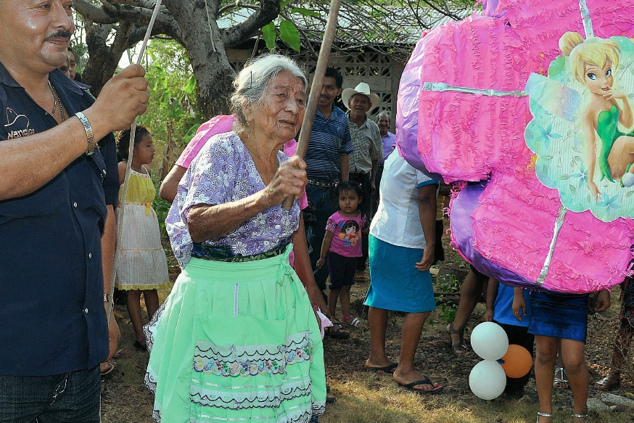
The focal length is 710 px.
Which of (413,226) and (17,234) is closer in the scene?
(17,234)

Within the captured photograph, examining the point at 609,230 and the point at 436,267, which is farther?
the point at 436,267

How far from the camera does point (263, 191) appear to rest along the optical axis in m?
1.93

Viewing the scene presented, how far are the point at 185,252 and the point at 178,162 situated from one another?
3.18 feet

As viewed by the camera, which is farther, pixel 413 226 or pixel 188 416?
pixel 413 226

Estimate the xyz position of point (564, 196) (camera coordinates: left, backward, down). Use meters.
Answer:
(-0.82, -2.34, -0.05)

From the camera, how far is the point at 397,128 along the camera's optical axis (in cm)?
237

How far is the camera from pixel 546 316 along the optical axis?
326 cm

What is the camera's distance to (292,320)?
7.32ft

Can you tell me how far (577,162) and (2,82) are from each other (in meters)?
1.76

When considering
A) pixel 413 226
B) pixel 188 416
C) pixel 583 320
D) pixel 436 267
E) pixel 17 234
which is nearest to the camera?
pixel 17 234

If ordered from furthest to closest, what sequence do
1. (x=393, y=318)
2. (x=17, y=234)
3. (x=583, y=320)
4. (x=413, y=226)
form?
1. (x=393, y=318)
2. (x=413, y=226)
3. (x=583, y=320)
4. (x=17, y=234)

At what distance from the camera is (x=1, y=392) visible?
160cm

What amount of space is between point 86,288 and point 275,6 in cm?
204

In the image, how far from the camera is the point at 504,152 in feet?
7.60

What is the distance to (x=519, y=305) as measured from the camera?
366 cm

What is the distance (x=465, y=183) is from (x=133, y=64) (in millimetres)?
1231

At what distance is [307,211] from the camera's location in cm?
458

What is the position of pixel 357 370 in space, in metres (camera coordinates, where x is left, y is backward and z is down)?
(-0.24, -4.31, 0.96)

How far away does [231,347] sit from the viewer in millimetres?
2125

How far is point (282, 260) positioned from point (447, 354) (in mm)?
2698

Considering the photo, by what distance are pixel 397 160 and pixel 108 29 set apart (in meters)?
2.61

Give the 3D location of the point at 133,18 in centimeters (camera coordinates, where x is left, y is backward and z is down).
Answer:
(98, -379, -103)
